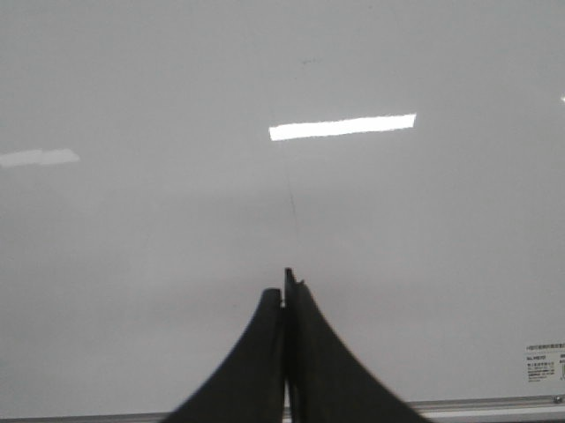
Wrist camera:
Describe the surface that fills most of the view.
A glossy, whiteboard-like pale grey surface
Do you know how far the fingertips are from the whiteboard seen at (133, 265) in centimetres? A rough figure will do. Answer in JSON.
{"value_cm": 23}
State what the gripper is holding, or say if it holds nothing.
Nothing visible
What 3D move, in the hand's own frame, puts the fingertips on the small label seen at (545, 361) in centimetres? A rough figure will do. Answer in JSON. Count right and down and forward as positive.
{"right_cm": 18, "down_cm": 14, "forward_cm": 15}
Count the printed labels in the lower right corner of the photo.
There is one printed label in the lower right corner.
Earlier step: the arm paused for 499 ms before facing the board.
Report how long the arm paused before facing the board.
499 ms
